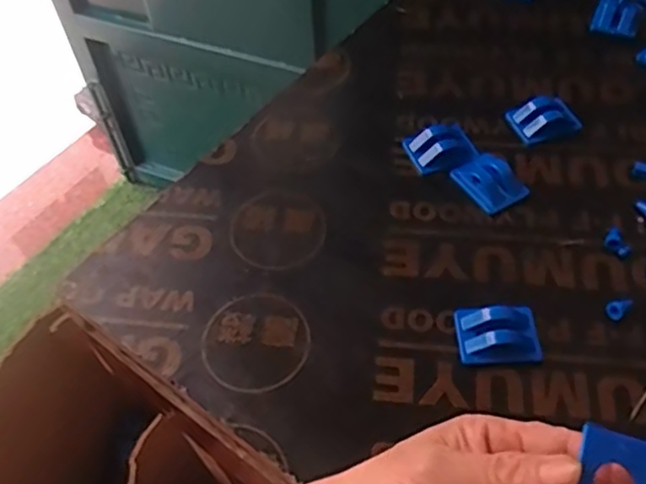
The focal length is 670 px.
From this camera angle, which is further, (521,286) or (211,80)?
(211,80)

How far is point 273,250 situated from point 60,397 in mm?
550

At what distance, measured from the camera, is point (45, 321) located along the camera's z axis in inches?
32.68

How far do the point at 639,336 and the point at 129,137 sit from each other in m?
1.27

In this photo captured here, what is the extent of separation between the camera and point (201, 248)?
1.396ft

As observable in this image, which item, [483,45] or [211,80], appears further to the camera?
[211,80]

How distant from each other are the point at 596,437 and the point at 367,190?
236mm

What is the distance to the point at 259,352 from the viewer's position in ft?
1.25

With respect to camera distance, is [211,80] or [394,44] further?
[211,80]

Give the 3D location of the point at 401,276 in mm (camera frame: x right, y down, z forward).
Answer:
(48, 21, 409)

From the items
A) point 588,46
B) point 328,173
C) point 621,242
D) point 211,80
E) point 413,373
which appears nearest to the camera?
point 413,373

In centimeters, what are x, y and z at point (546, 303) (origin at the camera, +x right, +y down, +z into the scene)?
(13.2, 3.6, 39.3)

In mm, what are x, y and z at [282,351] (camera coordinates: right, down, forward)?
(-23, 63, 383)

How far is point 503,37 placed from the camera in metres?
0.54

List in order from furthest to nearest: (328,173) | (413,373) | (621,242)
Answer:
(328,173), (621,242), (413,373)

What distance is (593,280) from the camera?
40.2 centimetres

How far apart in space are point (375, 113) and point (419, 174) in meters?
0.07

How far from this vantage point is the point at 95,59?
128.6 centimetres

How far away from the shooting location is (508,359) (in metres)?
0.37

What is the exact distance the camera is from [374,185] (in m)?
0.45

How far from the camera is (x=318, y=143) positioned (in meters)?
0.48

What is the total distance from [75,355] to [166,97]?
2.168 feet

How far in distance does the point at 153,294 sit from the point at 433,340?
172 mm
